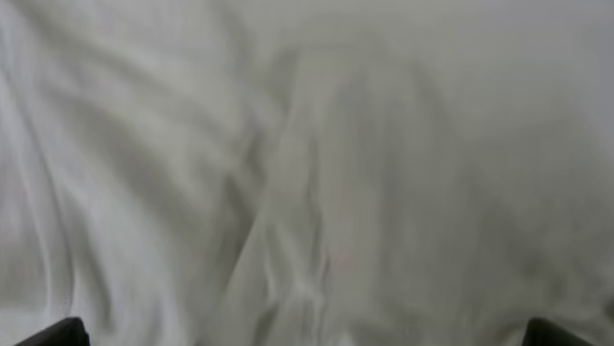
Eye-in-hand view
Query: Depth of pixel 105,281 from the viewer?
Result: 5.5 in
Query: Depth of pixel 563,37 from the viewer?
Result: 5.7 in
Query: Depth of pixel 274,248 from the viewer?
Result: 5.6 in
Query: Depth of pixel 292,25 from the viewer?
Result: 5.4 in
